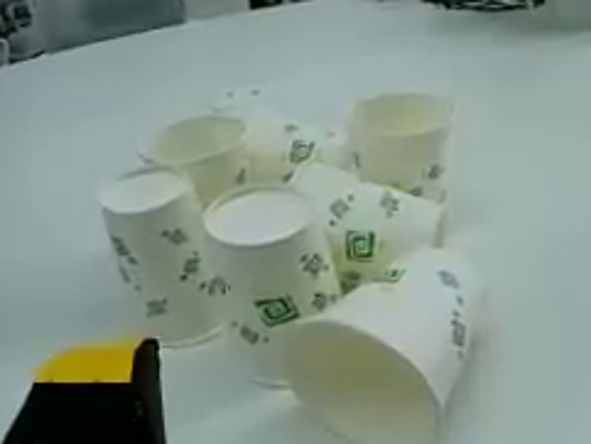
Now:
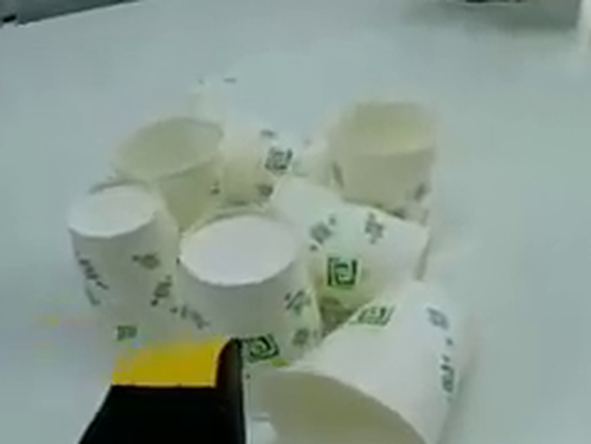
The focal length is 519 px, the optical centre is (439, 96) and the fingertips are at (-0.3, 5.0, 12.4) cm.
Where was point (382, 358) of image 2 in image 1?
[394, 313]
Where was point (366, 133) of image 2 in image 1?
[382, 120]
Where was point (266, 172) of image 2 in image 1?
[290, 164]
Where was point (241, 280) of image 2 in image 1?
[257, 241]
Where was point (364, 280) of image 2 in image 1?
[381, 251]
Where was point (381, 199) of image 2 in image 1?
[398, 180]
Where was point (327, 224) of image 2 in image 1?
[345, 201]
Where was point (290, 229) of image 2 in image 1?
[308, 202]
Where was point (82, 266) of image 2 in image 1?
[114, 244]
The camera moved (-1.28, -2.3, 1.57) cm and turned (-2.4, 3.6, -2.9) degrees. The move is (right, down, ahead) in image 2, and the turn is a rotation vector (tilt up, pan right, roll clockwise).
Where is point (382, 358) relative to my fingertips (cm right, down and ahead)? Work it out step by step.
Match in image 1: (394, 313)
Lens distortion: too large to triangulate
Estimated depth ≈ 16.8 cm
Right of the camera ≈ -2.1 cm
Down from the camera ≈ 9.3 cm
From the fingertips = (right, down, depth) − fingertips = (-2.1, 9.3, 16.8) − (-0.3, 5.0, 12.4) = (-1.8, 4.3, 4.4) cm
Between the fingers? no
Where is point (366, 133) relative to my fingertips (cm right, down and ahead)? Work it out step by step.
Match in image 1: (382, 120)
Lens distortion: small
Corrected for the turn = (382, 120) rotated by (2.4, -3.6, 2.9) degrees = (348, 95)
Parallax in y = 95 − 133 = -38 px
Pixels from centre = 95 − 96 = -1 px
Depth = (focal length × move down − pixels from centre × move ahead) ÷ parallax = (519 × (-2.3) − (-1) × 1.57) ÷ (-38) = (-1193.7 − (-1.57)) ÷ (-38) = -1192.13 ÷ (-38) = 31.4 cm
Right of the camera = (x − centre x) × depth ÷ focal length = (366 − 439) × 31.4 ÷ 519 = -4.4 cm
Down from the camera = (y − centre y) × depth ÷ focal length = (133 − 96) × 31.4 ÷ 519 = 2.2 cm
From the fingertips = (right, down, depth) − fingertips = (-4.4, 2.2, 31.4) − (-0.3, 5.0, 12.4) = (-4.1, -2.8, 19.0) cm
Between the fingers? no
